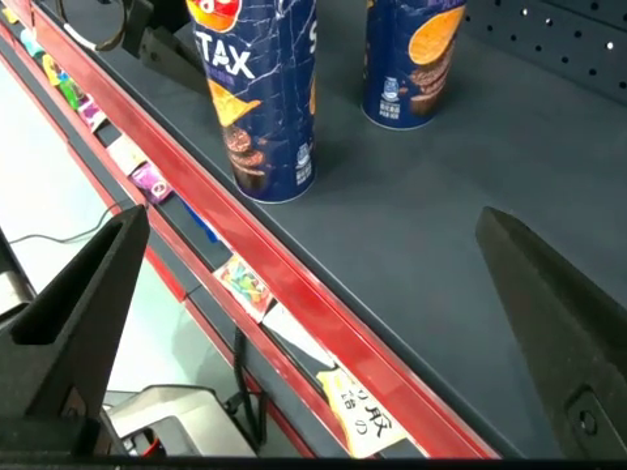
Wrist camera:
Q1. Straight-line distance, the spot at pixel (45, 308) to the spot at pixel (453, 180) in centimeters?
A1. 30.5

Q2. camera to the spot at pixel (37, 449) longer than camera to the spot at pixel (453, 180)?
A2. no

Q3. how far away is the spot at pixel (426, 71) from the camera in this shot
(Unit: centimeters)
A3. 31.5

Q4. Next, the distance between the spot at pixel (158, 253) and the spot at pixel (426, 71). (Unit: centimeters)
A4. 113.2

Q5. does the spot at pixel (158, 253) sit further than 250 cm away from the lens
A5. no

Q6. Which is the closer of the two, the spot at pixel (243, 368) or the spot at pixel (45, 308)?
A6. spot at pixel (45, 308)

